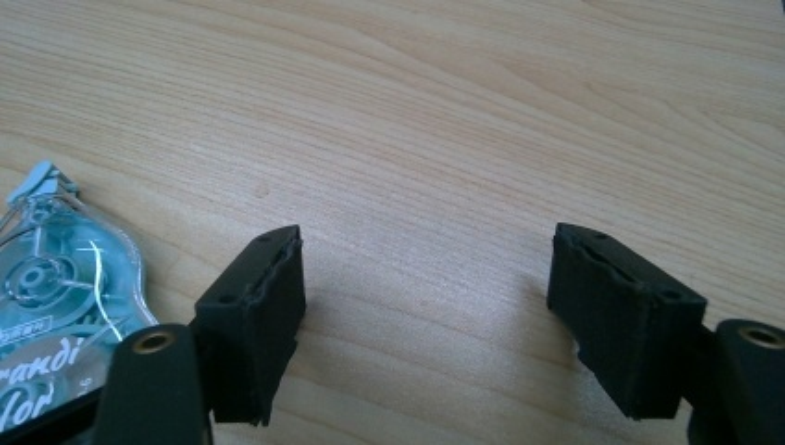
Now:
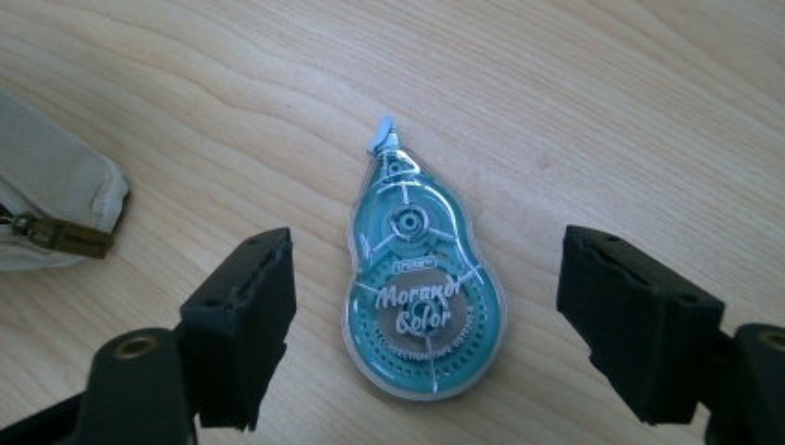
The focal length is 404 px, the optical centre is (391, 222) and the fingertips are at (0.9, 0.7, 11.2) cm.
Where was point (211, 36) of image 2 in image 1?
out of view
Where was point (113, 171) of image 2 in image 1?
out of view
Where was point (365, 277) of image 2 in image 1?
out of view
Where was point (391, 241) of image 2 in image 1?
[1, 309]
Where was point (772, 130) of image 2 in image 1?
[512, 123]
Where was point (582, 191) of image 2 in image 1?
[307, 214]
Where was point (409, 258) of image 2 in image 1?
[14, 326]
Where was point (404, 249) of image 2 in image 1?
[22, 315]
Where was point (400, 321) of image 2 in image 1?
out of view
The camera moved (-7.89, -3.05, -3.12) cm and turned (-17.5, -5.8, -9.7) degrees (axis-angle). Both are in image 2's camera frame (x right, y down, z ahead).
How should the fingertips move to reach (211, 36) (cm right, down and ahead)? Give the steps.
Match in image 1: out of view, so can't triangulate
Depth by eye ≈ 16.8 cm
Right of the camera = (x - centre x) * depth / focal length = (211 - 391) * 16.8 / 404 = -7.5 cm
Down from the camera = (y - centre y) * depth / focal length = (36 - 222) * 16.8 / 404 = -7.7 cm
Offset = (right, down, depth) - fingertips = (-7.5, -7.7, 16.8) - (0.9, 0.7, 11.2) = (-8.4, -8.4, 5.6) cm
Between the fingers? no
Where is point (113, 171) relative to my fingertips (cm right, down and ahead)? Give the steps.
Match in image 1: out of view, so can't triangulate
Depth by eye ≈ 14.5 cm
Right of the camera = (x - centre x) * depth / focal length = (113 - 391) * 14.5 / 404 = -10.0 cm
Down from the camera = (y - centre y) * depth / focal length = (171 - 222) * 14.5 / 404 = -1.8 cm
Offset = (right, down, depth) - fingertips = (-10.0, -1.8, 14.5) - (0.9, 0.7, 11.2) = (-10.9, -2.5, 3.3) cm
Between the fingers? no
